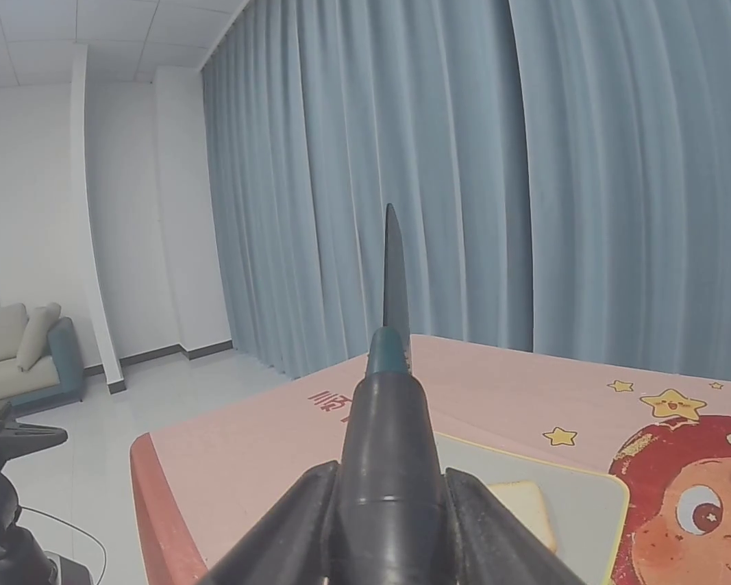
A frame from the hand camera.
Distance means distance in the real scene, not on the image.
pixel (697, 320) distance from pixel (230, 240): 3.034 meters
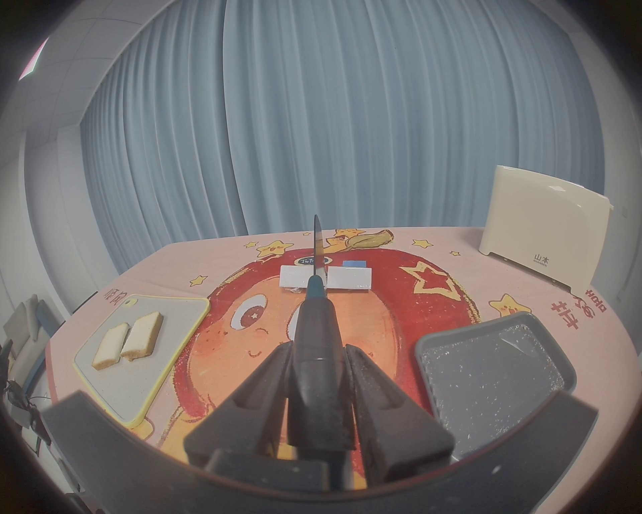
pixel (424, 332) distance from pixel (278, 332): 0.148 meters
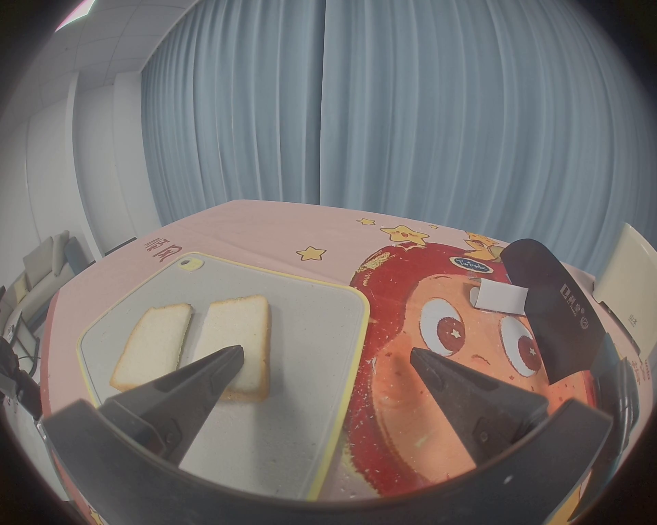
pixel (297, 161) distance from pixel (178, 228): 0.744 meters
